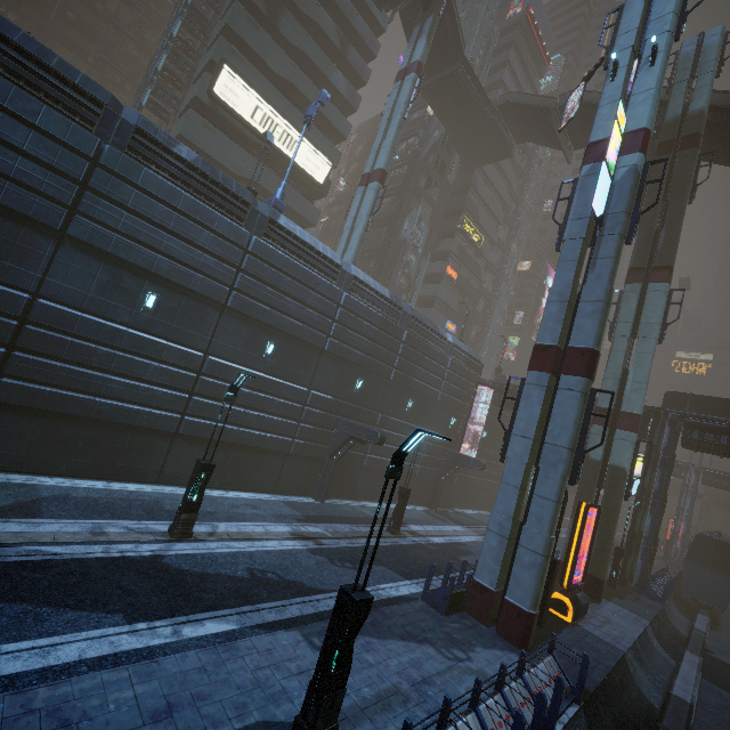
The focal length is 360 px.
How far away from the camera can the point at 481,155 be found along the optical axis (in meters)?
41.8

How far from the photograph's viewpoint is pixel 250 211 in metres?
17.2

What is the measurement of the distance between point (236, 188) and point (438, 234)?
33.9m

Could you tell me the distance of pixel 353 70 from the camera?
33656mm

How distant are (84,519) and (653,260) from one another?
30.1 m

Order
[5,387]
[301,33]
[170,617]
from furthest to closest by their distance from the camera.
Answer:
[301,33] > [5,387] > [170,617]

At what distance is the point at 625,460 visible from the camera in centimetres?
1992

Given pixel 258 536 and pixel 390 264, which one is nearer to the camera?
pixel 258 536

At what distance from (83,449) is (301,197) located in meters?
25.5

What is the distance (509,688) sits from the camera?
27.1 ft

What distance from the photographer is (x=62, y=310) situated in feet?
41.8

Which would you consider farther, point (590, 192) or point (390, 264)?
point (390, 264)

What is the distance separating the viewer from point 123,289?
46.1 ft

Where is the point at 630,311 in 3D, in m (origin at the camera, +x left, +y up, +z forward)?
(-15.97, 3.19, 21.98)

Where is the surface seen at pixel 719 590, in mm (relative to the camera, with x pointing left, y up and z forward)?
(-25365, -16134, 26141)

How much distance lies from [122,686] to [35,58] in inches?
696

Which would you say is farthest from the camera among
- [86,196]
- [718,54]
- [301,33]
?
[301,33]

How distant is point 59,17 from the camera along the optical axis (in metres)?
39.8

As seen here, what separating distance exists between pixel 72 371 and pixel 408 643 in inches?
561

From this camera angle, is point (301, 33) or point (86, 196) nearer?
point (86, 196)

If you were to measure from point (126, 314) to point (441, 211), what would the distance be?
135 ft

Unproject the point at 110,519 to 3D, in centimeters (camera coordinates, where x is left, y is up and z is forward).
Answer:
(806, -489, 1154)

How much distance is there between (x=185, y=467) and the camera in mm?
16438
